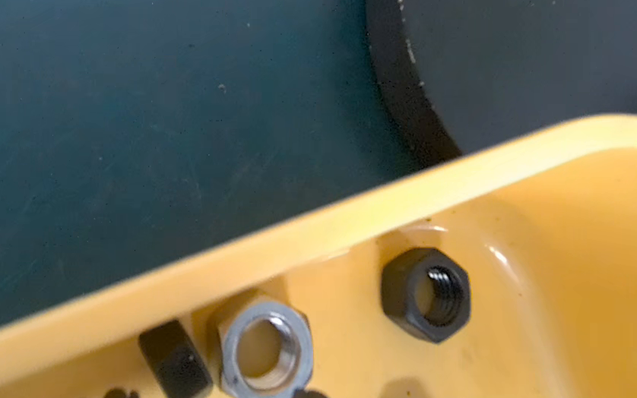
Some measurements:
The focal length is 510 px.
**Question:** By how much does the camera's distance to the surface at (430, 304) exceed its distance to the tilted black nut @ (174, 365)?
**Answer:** Around 4 cm.

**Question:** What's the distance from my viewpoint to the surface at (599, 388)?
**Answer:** Around 17 cm.

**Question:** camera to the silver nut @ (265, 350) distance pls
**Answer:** Around 14 cm.

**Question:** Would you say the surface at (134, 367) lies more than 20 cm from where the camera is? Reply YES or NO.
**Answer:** NO.

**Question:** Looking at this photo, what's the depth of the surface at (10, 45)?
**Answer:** Around 11 cm.

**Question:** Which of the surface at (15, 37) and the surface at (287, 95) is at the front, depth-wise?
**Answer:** The surface at (15, 37).

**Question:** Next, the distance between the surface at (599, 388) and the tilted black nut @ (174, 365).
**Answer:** Around 12 cm.

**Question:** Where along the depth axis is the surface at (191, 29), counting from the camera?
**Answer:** Around 13 cm.

